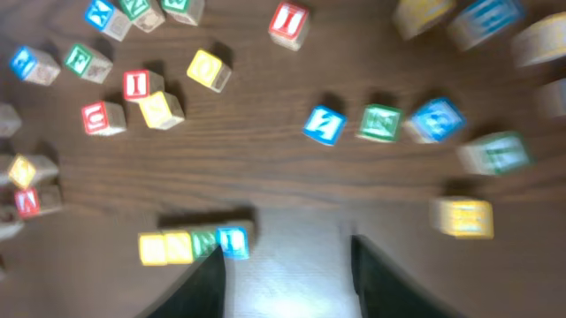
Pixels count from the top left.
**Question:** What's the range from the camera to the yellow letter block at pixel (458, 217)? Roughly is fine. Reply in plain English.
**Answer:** Roughly 249 mm from the viewpoint.

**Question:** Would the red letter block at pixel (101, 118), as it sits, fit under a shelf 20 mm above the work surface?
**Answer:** no

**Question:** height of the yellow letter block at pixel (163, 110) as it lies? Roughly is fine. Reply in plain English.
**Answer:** I'd say 31 mm.

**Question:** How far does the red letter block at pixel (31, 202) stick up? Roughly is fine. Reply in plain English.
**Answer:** I'd say 31 mm.

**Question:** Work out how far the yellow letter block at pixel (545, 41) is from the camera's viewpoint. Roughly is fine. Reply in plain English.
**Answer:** It's about 239 mm away.

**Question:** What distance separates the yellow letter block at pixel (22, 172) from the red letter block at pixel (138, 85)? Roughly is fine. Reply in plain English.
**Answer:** They're about 182 mm apart.

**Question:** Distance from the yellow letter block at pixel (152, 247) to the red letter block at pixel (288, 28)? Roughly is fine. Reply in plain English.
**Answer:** Close to 265 mm.

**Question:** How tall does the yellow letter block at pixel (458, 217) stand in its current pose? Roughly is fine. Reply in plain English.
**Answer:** It stands 33 mm high.

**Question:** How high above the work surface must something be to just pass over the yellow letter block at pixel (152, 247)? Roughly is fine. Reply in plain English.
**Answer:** Its top is 33 mm up.

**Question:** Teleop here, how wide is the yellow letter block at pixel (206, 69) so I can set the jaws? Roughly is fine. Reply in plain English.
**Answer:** Looks like 40 mm.

